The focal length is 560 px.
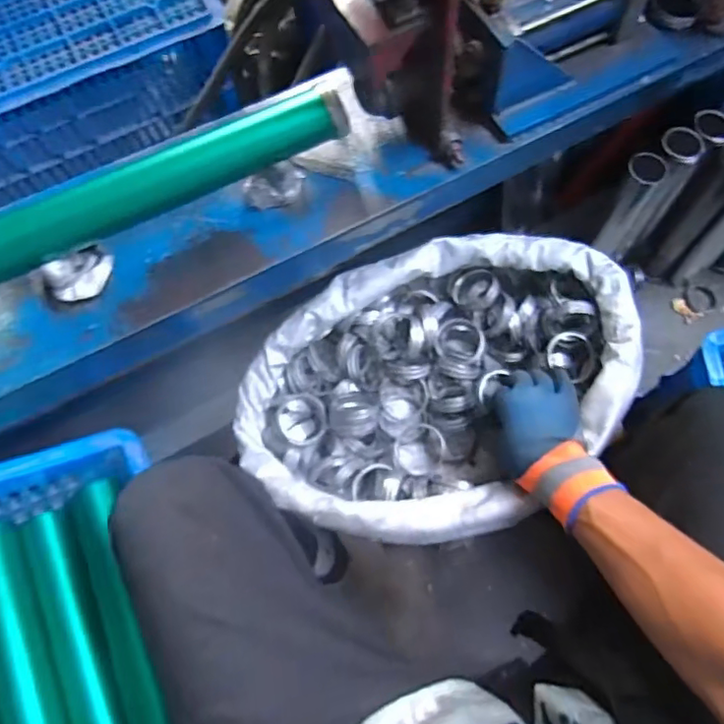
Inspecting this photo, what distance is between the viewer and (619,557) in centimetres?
43.8

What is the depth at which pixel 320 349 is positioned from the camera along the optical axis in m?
0.694

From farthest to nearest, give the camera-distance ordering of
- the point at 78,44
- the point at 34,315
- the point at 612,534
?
the point at 78,44 > the point at 34,315 > the point at 612,534

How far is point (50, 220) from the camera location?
512mm

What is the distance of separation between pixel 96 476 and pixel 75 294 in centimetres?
30.6

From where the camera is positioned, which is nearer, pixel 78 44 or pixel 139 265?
pixel 139 265

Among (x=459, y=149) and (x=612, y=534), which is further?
(x=459, y=149)

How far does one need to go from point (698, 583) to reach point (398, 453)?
0.338 m

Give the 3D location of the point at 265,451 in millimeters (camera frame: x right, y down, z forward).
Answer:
(-104, 94, 663)

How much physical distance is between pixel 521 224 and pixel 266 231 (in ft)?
1.886

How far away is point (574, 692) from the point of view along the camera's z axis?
45.7 cm

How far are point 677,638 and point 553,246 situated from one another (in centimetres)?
39.5

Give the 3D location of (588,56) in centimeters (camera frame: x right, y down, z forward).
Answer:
(26.0, -35.0, 57.6)

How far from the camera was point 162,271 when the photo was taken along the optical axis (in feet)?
1.818

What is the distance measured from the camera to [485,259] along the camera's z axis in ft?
2.057

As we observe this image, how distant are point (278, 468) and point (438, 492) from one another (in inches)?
7.23

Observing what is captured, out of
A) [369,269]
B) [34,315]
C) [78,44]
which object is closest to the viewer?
[34,315]

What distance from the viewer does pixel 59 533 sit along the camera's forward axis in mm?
695

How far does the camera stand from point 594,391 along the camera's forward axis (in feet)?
1.876

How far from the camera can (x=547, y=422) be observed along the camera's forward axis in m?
0.544

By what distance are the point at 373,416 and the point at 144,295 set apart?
0.915ft

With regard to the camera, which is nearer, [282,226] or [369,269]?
[282,226]

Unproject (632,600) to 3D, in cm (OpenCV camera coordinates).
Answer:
(20.9, 18.0, 43.2)
